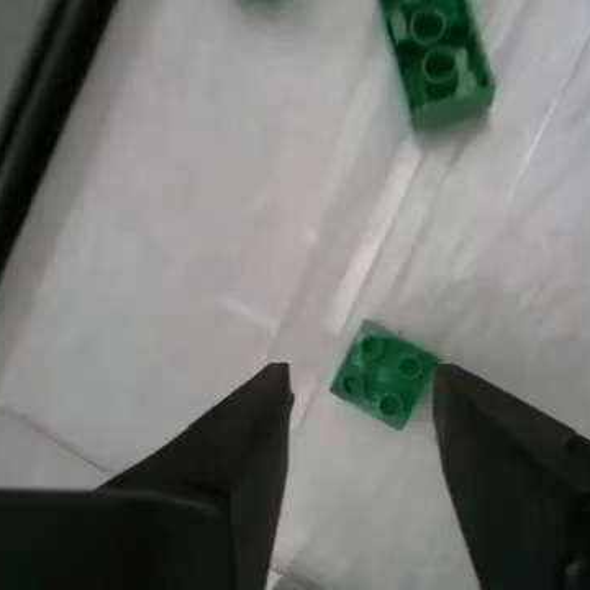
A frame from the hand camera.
Q: Width of the small green block please.
A) 33 mm
B) 19 mm
A: A)
